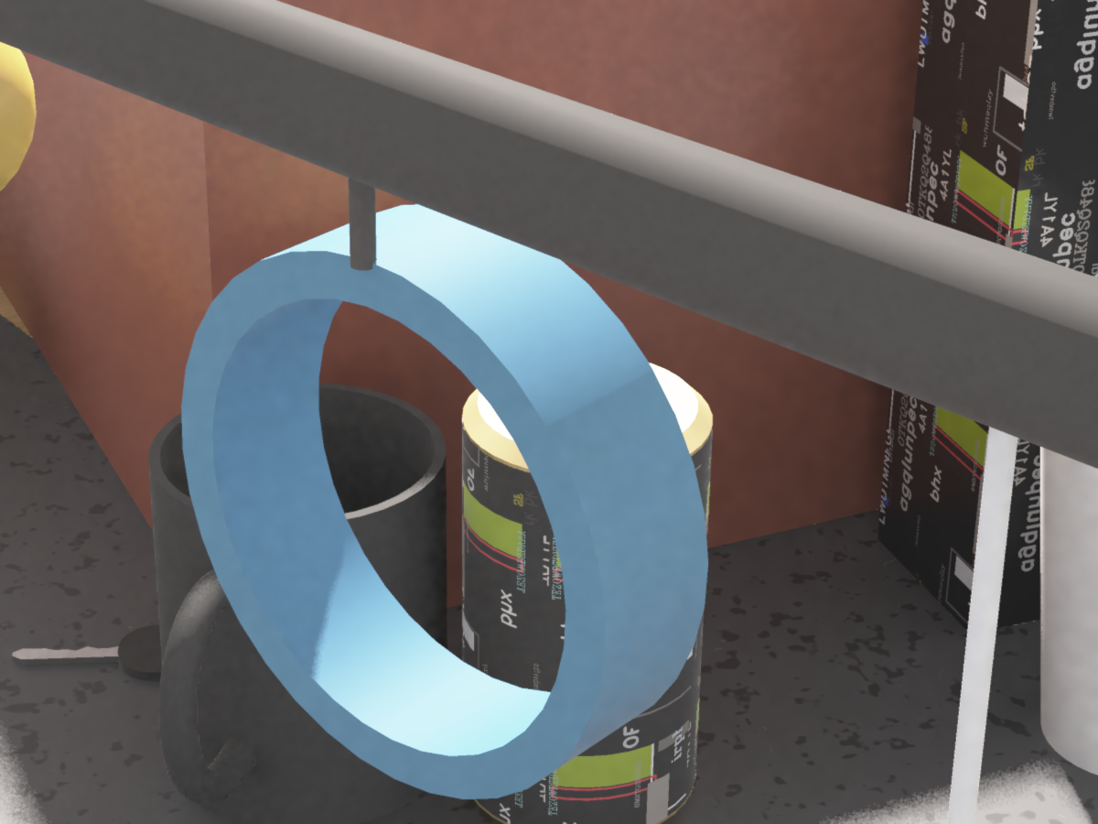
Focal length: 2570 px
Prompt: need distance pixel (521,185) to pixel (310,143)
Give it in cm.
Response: 4.1 centimeters

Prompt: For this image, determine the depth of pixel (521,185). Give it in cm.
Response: 33.4 centimeters

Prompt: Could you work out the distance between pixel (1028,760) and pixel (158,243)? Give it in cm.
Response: 30.0 centimeters

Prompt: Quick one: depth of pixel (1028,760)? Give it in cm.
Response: 74.4 centimeters

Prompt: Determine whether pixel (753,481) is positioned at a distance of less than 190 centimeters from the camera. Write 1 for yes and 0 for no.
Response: 1

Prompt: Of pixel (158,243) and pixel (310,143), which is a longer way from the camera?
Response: pixel (158,243)

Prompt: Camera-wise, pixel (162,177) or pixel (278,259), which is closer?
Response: pixel (278,259)

